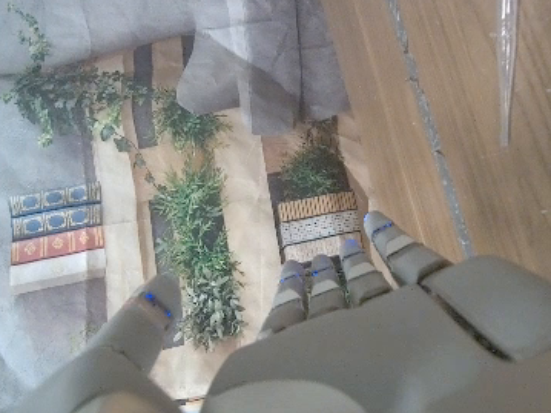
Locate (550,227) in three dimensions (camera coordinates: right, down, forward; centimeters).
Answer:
(13.1, 0.9, 14.9)

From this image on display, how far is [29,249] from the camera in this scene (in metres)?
0.559

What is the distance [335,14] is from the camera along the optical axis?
1.614 ft

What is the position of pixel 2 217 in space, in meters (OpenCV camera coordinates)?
(-0.411, 0.017, 0.575)

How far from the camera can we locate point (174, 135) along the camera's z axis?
0.550m

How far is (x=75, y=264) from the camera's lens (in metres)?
0.542

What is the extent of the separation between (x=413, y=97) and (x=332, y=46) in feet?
1.094

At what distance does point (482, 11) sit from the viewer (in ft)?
0.546

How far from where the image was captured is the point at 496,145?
0.178m

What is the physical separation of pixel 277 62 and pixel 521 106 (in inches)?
19.22

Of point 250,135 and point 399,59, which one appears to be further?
point 250,135

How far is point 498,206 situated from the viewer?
189mm

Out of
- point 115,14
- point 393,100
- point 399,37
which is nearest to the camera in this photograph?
point 399,37

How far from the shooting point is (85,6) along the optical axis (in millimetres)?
648

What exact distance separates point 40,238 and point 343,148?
0.475 meters

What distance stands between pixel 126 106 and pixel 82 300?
0.901 feet

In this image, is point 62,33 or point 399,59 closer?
point 399,59

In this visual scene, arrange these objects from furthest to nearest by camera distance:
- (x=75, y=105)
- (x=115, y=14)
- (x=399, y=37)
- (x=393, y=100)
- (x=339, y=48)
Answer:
(x=115, y=14) > (x=75, y=105) > (x=339, y=48) > (x=393, y=100) > (x=399, y=37)

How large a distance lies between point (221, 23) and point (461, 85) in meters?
0.511

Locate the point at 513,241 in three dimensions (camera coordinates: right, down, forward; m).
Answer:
(0.136, 0.018, 0.181)

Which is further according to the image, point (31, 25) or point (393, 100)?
point (31, 25)

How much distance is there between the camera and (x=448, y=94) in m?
0.220

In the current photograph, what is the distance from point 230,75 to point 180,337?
0.383 metres
